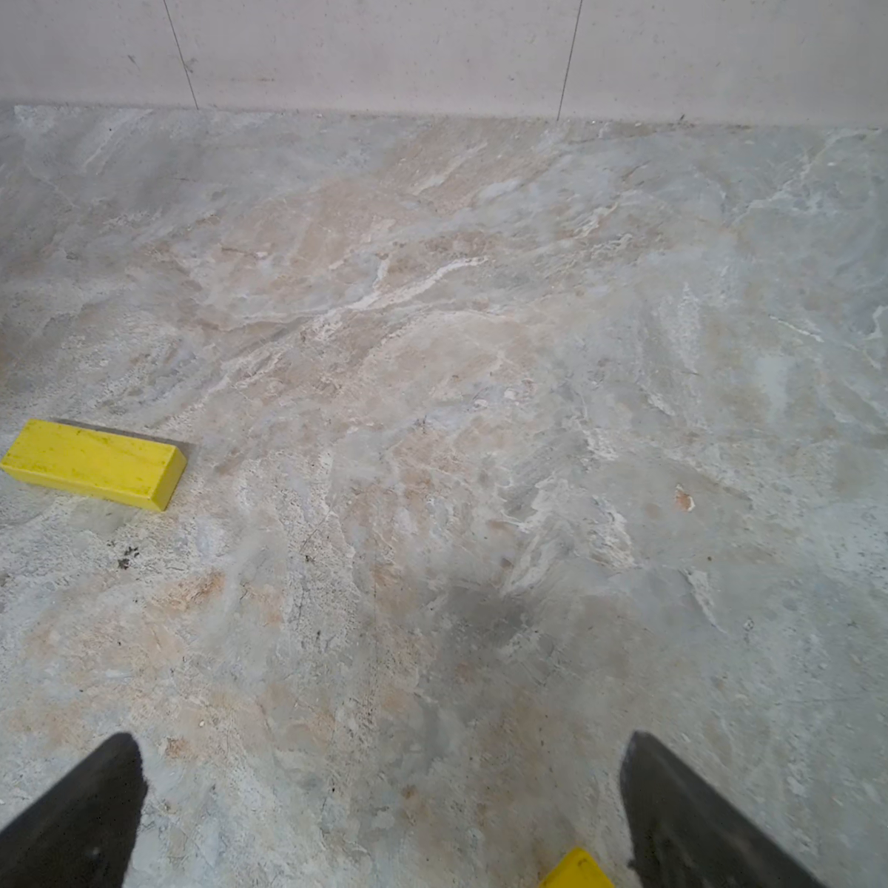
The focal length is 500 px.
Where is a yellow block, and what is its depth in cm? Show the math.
Pixel: (126, 470)
Opposite edges: (86, 494), (100, 432)
Size in the image = sqrt((100 - 86)^2 + (494 - 432)^2) = 64 px
Physical size ≈ 3.2 cm
Distance from the camera = focal length * physical size / size in the image = 500 * 3.2 / 64 = 25.0 cm
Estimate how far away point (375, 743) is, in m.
0.191
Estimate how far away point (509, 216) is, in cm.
33.6
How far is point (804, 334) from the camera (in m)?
0.267
